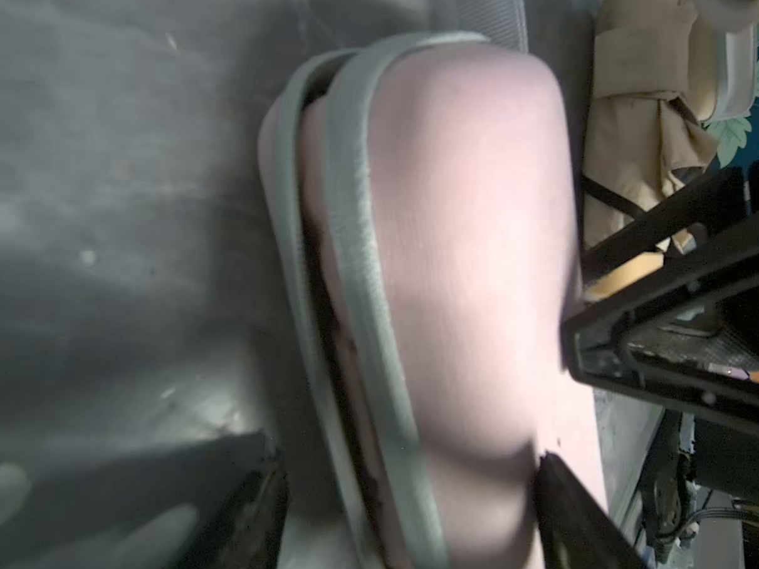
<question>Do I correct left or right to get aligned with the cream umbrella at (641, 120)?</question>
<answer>Looks like right.</answer>
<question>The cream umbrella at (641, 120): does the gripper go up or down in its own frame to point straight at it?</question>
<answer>You'd move up.</answer>
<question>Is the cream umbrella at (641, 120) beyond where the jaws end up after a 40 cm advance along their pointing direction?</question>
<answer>No</answer>
